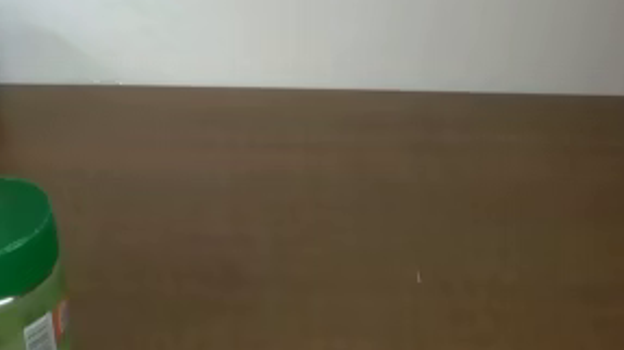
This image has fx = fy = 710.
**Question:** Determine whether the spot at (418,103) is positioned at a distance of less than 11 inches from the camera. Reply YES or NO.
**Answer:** NO

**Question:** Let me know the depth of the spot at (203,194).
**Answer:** about 18.5 inches

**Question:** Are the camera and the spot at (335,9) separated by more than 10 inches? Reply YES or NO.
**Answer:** YES

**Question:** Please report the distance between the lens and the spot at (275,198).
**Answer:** about 18.5 inches

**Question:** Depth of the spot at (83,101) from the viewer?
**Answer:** about 22.9 inches

